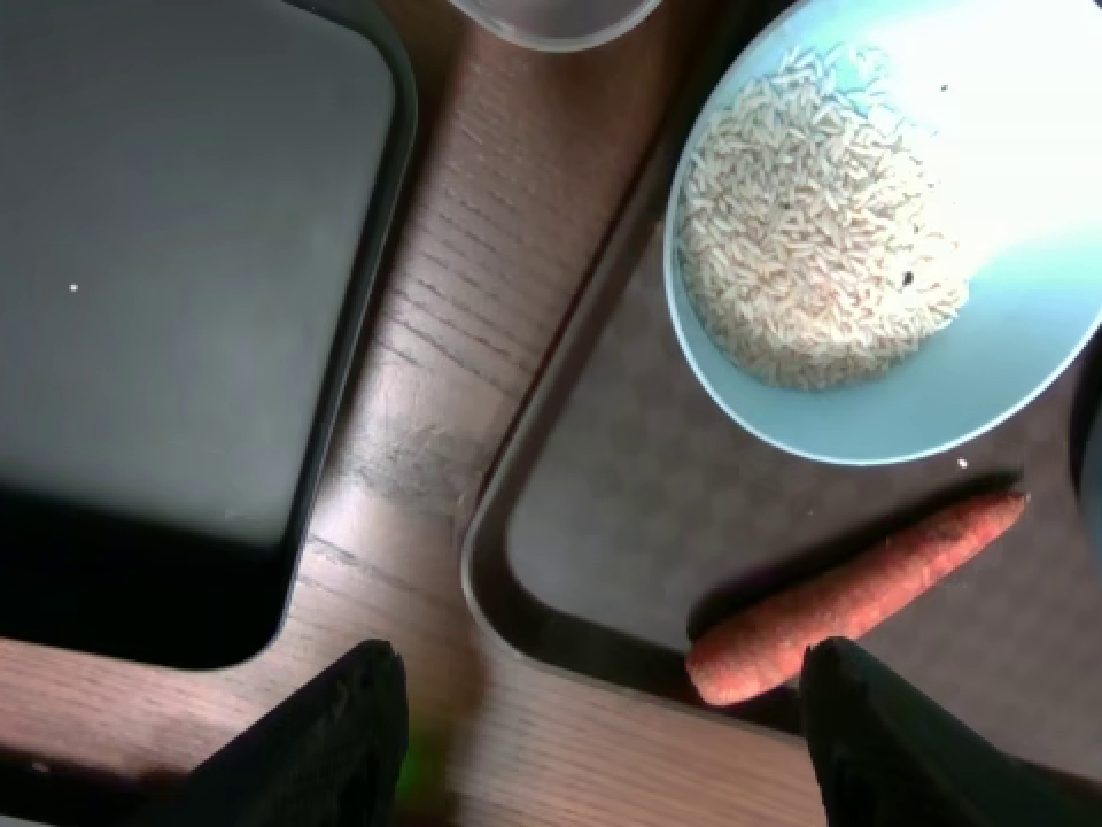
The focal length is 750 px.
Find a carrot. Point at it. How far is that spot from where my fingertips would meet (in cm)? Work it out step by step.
Where the fingertips would meet: pixel (590, 678), depth ≈ 9.5 cm
Carrot: pixel (742, 662), depth ≈ 25.3 cm
Ahead = object depth − fingertip depth = 25.3 − 9.5 = 15.8 cm
Right of the fingertips ≈ 5.0 cm
Down from the fingertips ≈ 5.1 cm
Distance = √(ahead² + right² + down²) = √(15.8² + 5.0² + 5.1²) = 17.3 cm
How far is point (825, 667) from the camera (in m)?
0.088
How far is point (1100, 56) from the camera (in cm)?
16.6
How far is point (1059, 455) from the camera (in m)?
0.264
